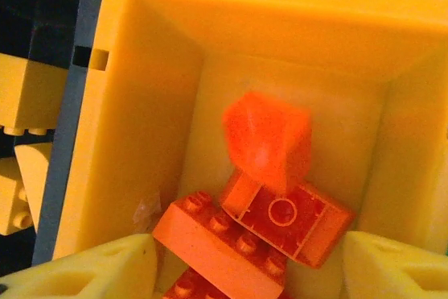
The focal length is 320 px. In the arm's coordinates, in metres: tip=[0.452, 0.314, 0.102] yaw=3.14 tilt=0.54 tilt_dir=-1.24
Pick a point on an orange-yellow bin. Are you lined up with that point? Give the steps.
Orange-yellow bin: pixel (150, 97)
Spot straight below the gripper: (271, 210)
Error right in the image ≈ -0.046 m
Error up in the image ≈ 0.051 m
Image right, in the arm's axes = (cos(yaw), sin(yaw)) = (cos(3.14), sin(3.14)) = (-1.000, 0.002)
Image up, in the arm's axes = (-sin(yaw), cos(yaw)) = (-0.002, -1.000)
Move = error right × image right + error up × image up = -0.046 × (-1.000, 0.002) + 0.051 × (-0.002, -1.000) = (0.046, -0.051) m
Target = tip + move = (0.452, 0.314) + (0.046, -0.051) = (0.498, 0.263) m
Distance to move = √(0.046² + (-0.051)²) = 0.069 m
Lined up (within 0.02 m)? 0.069 ≥ 0.02, so no
